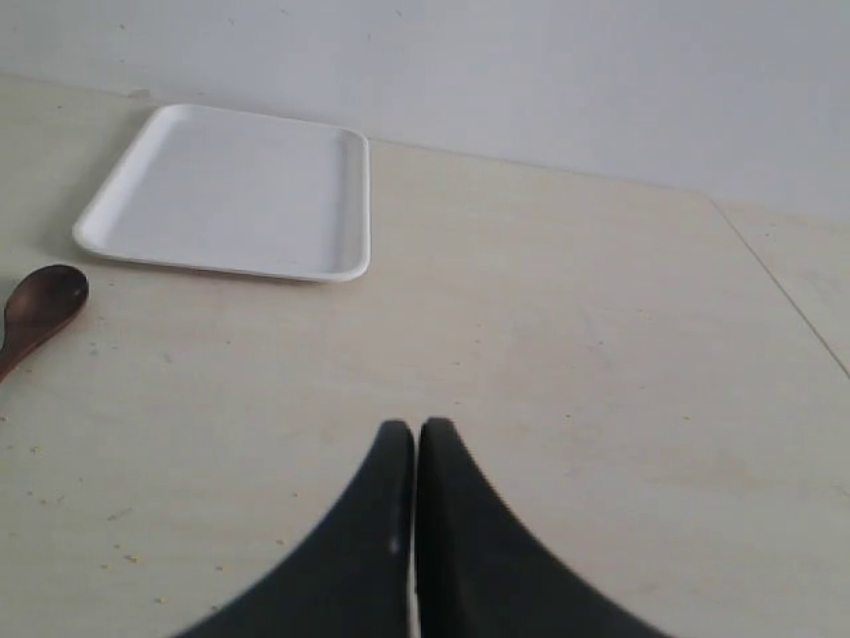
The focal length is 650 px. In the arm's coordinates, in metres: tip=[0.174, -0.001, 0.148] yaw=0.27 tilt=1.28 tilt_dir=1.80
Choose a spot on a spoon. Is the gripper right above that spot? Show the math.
Spoon: pixel (45, 302)
Going straight down, the gripper lands: below the image
Offset right in the image ≈ -0.186 m
Offset up in the image ≈ 0.219 m
Image right, in the arm's axes = (cos(yaw), sin(yaw)) = (cos(0.27), sin(0.27)) = (0.964, 0.267)
Image up, in the arm's axes = (-sin(yaw), cos(yaw)) = (-0.267, 0.964)
Move = offset right × image right + offset up × image up = -0.186 × (0.964, 0.267) + 0.219 × (-0.267, 0.964) = (-0.238, 0.161) m
Target = tip + move = (0.174, -0.001) + (-0.238, 0.161) = (-0.064, 0.160) m
Distance to move = √((-0.238)² + 0.161²) = 0.287 m
Lined up (within 0.02 m)? 0.287 ≥ 0.02, so no
